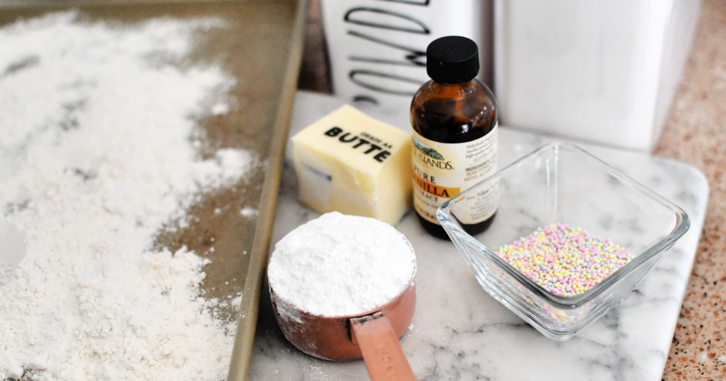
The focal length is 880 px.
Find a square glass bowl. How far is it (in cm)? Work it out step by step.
Pixel: (572, 205)
Edge pixels: (452, 240), (690, 222)
Size in pixels = √((690 - 452)² + (240 - 222)²) = 239 px
True size ≈ 12.1 cm
Distance = focal length · true size / size in pixels = 880 · 12.1 / 239 = 44.6 cm
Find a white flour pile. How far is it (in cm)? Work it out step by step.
Pixel: (341, 265)
Edge pixels: (267, 271), (415, 258)
Size in pixels = √((415 - 267)² + (271 - 258)²) = 149 px
True size ≈ 6.6 cm
Distance = focal length · true size / size in pixels = 880 · 6.6 / 149 = 39.0 cm
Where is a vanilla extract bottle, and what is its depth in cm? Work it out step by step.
Pixel: (453, 135)
Edge pixels: (446, 236), (453, 35)
Size in pixels = √((453 - 446)² + (236 - 35)²) = 201 px
True size ≈ 9.5 cm
Distance = focal length · true size / size in pixels = 880 · 9.5 / 201 = 41.6 cm
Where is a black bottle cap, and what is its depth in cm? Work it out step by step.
Pixel: (452, 59)
Edge pixels: (426, 61), (478, 58)
Size in pixels = √((478 - 426)² + (61 - 58)²) = 52 px
True size ≈ 2.4 cm
Distance = focal length · true size / size in pixels = 880 · 2.4 / 52 = 40.6 cm
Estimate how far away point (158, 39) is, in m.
0.603
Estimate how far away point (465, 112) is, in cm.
40.9
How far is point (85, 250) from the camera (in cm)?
44.0
